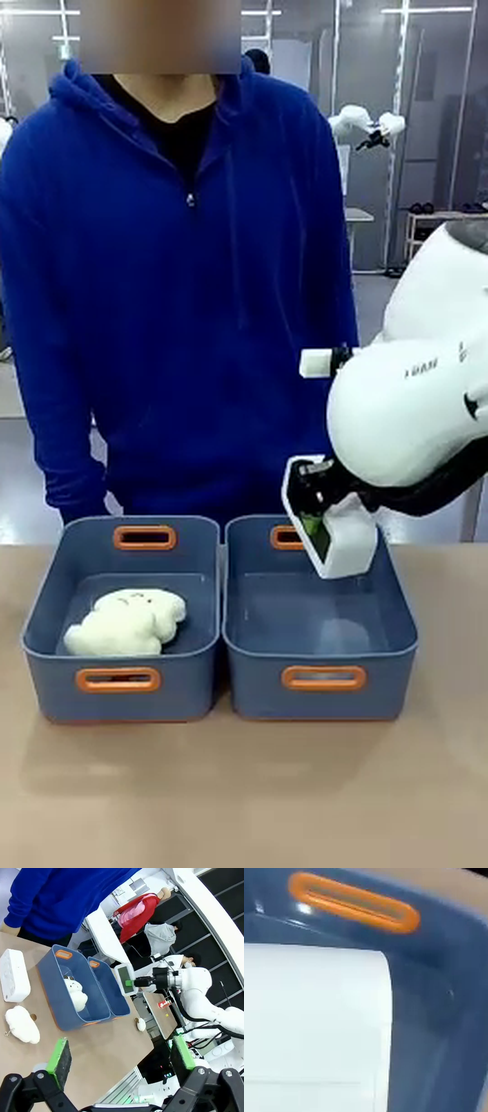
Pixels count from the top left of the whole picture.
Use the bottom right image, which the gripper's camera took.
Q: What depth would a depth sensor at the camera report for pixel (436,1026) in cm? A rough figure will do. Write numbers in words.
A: thirty-two centimetres
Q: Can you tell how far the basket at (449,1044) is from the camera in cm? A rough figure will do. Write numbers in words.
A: thirty-one centimetres
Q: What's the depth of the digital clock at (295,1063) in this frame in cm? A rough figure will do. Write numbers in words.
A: ten centimetres
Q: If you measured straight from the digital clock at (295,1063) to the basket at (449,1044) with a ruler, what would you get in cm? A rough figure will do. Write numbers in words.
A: twenty-two centimetres
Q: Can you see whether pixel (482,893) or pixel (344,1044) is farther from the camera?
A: pixel (482,893)
